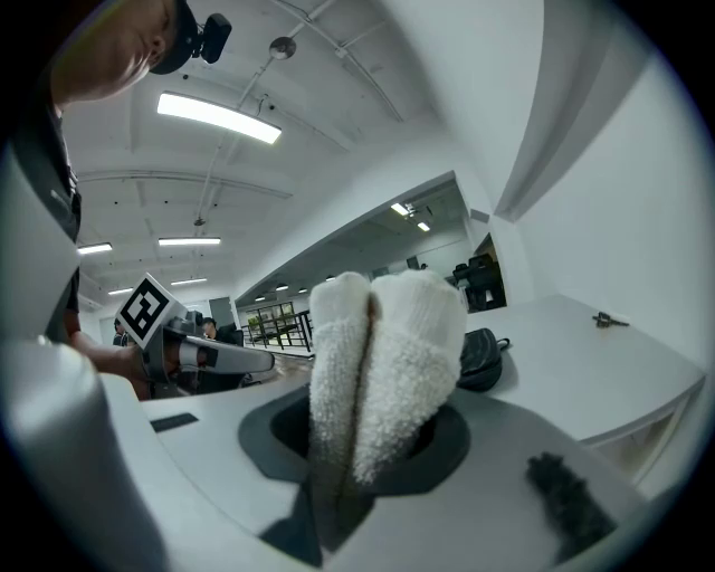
Next: depth of point x=355, y=267 minus depth of point x=323, y=191. Around 3.53 meters, I think.
Tell me the distance from the camera to point x=379, y=189. Around 2.07 meters.
When you look at this picture and think about how far things are from the camera, which would you say is nearer, point x=354, y=137 or point x=266, y=179? Pretty sure it's point x=354, y=137.
Find out if point x=416, y=143 is farther than 0.85 meters from the camera
Write 1 for yes and 0 for no. 1
What is the depth value of point x=245, y=154? 1.83 meters, roughly.
What distance is there between point x=379, y=189 and point x=416, y=143? The distance is about 0.77 meters.
